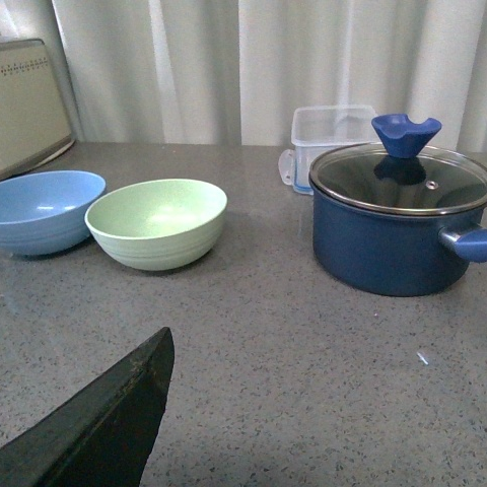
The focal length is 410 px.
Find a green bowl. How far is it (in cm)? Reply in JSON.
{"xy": [154, 225], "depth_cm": 44.6}
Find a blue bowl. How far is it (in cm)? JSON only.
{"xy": [19, 223], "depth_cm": 36.3}
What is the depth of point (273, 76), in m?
0.681
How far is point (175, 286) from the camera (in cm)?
37.2
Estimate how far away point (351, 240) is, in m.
0.341
